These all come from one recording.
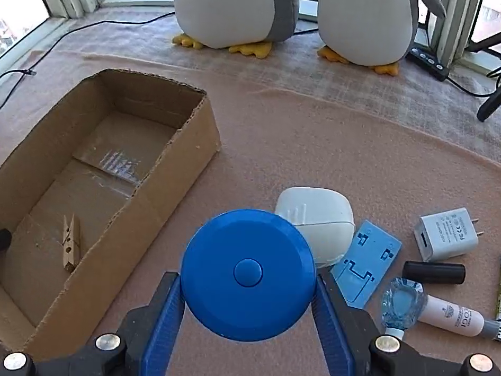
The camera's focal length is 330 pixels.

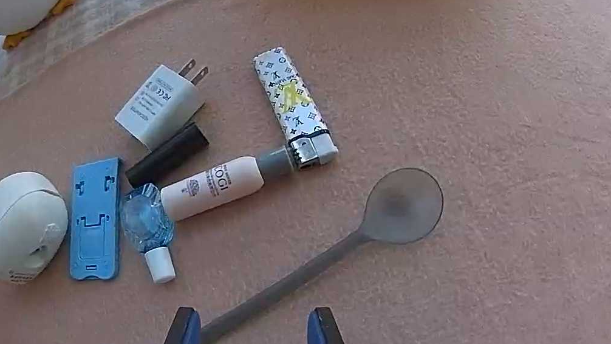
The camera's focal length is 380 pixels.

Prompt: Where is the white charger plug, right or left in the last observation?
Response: Left.

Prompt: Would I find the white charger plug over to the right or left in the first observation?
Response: Right.

